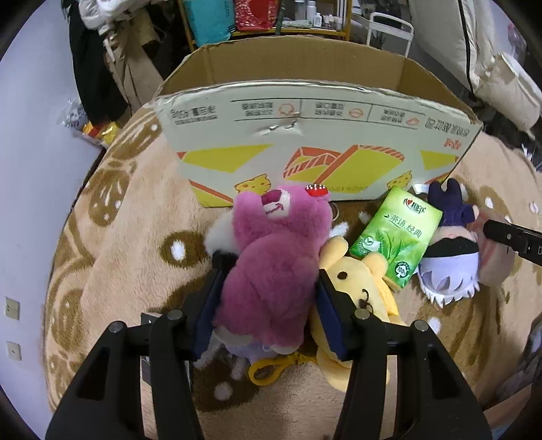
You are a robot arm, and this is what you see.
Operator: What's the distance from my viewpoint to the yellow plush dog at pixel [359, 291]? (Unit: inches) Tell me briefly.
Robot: Somewhere near 4.6 inches.
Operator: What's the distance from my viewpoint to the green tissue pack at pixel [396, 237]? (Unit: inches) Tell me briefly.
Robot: Somewhere near 5.3 inches.
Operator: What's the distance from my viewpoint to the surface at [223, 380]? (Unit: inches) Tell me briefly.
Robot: Somewhere near 4.9 inches.
